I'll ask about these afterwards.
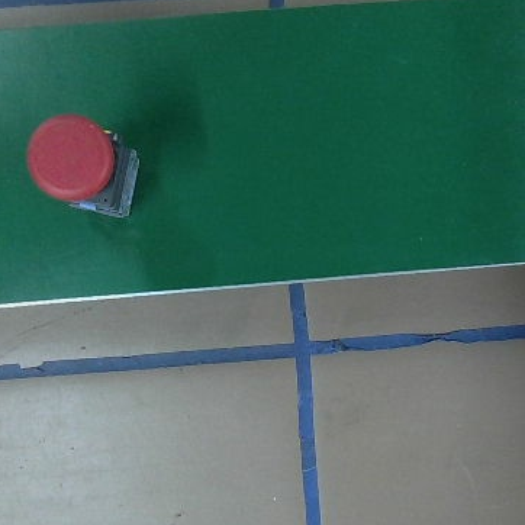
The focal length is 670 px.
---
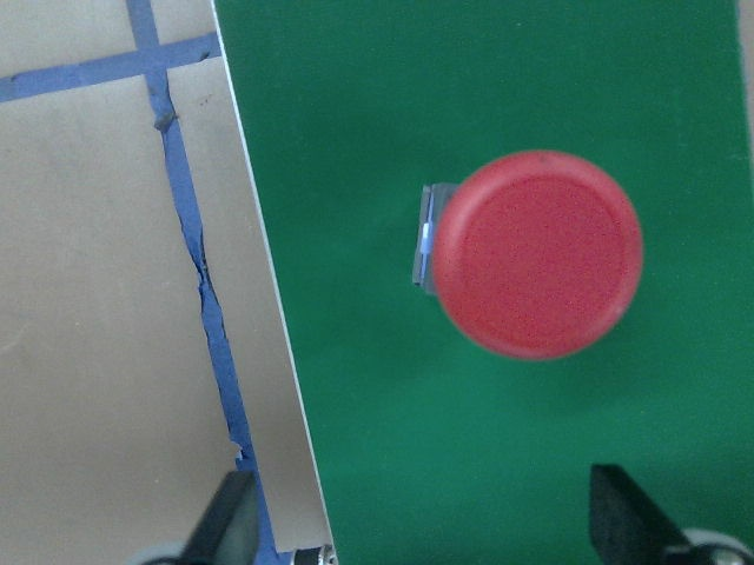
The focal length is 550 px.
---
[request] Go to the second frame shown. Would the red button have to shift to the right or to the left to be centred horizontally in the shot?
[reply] left
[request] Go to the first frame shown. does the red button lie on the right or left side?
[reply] left
